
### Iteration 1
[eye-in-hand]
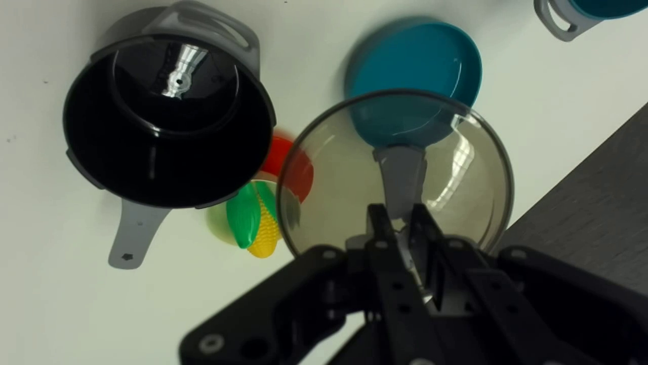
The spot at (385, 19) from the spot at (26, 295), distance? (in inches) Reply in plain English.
17.0 inches or so.
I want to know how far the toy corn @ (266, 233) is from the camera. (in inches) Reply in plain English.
About 12.6 inches from the camera.
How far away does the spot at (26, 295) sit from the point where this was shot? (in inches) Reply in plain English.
It's 14.8 inches away.

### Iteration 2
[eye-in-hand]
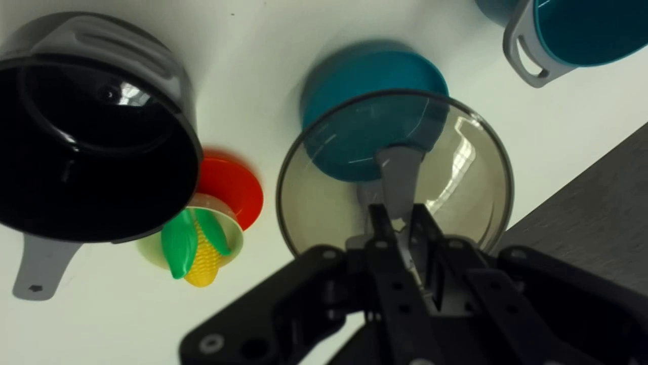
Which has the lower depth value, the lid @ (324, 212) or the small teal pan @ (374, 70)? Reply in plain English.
The lid is nearer the lens.
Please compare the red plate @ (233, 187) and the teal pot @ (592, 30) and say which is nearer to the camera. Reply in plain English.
The teal pot is the nearer one.
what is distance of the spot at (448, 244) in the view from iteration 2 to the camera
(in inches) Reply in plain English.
Somewhere near 5.0 inches.
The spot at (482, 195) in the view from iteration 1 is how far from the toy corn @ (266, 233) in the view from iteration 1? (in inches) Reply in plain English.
Estimated: 7.5 inches.

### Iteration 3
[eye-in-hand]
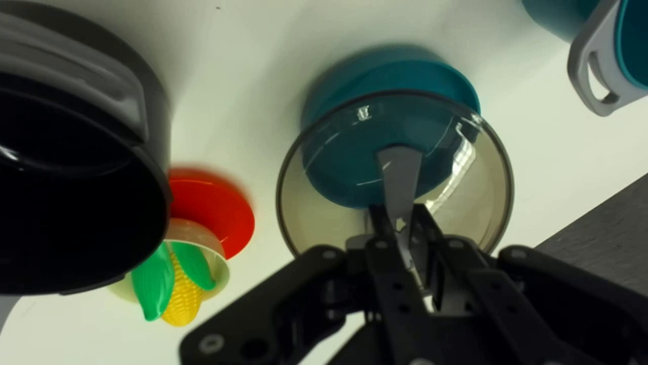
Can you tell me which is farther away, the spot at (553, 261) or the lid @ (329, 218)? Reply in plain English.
I think the lid @ (329, 218).

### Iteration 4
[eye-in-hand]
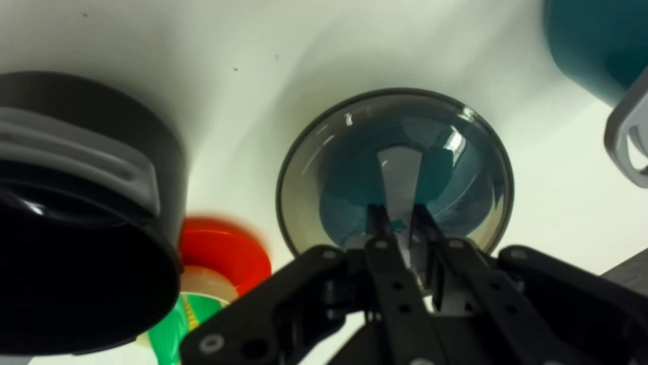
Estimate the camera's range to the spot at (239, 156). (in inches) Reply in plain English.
It's about 8.5 inches away.
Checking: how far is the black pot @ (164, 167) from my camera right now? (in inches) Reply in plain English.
6.5 inches from the camera.
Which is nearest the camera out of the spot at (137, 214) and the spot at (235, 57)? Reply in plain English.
The spot at (137, 214) sits closer.
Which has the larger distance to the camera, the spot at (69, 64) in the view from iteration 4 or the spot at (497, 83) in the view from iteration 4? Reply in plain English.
The spot at (497, 83) in the view from iteration 4 is further away.
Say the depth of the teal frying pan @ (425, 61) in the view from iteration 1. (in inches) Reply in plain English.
12.2 inches or so.
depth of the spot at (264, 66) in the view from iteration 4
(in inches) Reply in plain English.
I'd estimate 7.3 inches.
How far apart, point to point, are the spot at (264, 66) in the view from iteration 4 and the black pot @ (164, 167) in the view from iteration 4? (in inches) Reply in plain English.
They're about 2.7 inches apart.
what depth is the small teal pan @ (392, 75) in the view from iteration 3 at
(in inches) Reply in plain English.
Roughly 8.3 inches.
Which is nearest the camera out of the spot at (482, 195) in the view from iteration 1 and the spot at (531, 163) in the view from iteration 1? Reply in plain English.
I'd say the spot at (482, 195) in the view from iteration 1.
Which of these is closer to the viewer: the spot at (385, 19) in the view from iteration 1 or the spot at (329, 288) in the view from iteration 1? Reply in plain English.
The nearer one is the spot at (329, 288) in the view from iteration 1.
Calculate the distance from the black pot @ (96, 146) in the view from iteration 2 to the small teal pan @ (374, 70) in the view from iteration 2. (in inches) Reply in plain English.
Straight line: 8.0 inches.
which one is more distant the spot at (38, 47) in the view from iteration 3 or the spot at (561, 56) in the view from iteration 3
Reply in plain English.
It's the spot at (561, 56) in the view from iteration 3.
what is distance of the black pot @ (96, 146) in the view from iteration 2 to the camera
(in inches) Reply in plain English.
Depth: 10.3 inches.
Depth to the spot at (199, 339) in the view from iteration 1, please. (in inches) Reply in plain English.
The depth is 3.4 inches.
